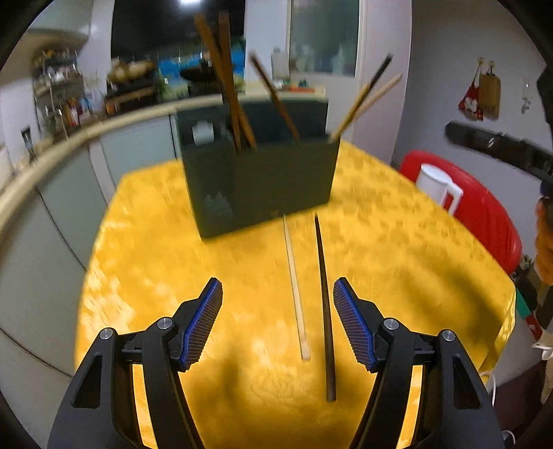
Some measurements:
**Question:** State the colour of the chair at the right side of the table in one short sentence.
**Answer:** The chair is red.

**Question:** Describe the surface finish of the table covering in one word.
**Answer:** Shiny

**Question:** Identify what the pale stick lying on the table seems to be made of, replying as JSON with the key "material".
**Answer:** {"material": "wood"}

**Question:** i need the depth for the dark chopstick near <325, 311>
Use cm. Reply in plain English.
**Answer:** The distance between the lens and the dark chopstick near <325, 311> is 20.1 cm.

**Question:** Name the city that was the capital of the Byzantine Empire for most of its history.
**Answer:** Constantinople

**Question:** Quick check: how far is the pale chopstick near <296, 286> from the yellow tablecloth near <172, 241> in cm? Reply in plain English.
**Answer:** The actual distance between the pale chopstick near <296, 286> and the yellow tablecloth near <172, 241> is close to 17.6 cm.

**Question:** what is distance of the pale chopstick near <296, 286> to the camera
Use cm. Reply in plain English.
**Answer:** The pale chopstick near <296, 286> sits 22.5 cm from the camera.

